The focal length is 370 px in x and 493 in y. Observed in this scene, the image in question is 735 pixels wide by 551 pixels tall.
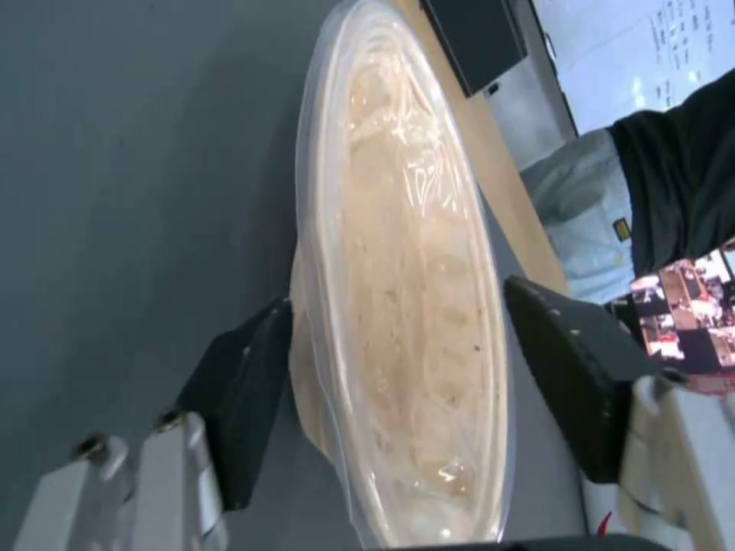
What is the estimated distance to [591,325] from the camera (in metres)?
0.105

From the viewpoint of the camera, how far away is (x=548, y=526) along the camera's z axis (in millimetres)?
387

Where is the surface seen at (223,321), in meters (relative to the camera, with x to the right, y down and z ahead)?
(-0.055, 0.012, 0.143)

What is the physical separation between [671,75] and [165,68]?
3063mm

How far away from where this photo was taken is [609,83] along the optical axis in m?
2.401

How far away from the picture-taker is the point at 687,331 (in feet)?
4.609

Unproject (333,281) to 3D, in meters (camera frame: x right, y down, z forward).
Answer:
(-0.009, 0.000, 0.107)

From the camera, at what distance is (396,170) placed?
0.213m

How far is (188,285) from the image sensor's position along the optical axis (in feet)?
0.442

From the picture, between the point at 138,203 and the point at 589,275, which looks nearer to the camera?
the point at 138,203

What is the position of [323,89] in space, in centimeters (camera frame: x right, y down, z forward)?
(-1.4, -4.8, 12.5)

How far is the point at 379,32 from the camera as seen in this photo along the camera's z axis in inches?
6.85

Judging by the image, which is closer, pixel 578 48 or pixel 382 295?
pixel 382 295

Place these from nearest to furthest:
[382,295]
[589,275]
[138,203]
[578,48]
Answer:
[138,203] → [382,295] → [589,275] → [578,48]

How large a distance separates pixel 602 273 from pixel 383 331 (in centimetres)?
106.8

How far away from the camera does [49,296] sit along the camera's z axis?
4.00 inches

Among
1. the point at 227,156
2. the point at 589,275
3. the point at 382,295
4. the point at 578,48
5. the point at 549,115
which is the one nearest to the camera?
the point at 227,156

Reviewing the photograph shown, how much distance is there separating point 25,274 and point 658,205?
117.4 centimetres

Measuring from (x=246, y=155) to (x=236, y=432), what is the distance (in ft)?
0.368

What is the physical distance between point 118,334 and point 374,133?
0.450ft

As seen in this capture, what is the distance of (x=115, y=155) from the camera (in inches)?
4.92

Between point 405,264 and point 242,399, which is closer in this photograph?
point 242,399
